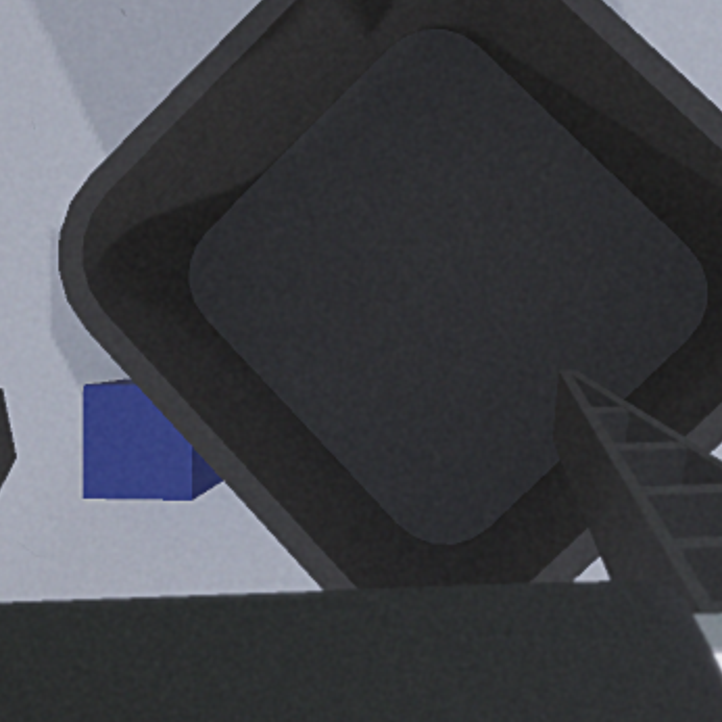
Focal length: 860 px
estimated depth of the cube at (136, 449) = 24 centimeters.
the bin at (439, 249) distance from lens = 26 centimeters.
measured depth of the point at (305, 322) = 26 centimeters.
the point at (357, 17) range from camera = 22 centimeters.
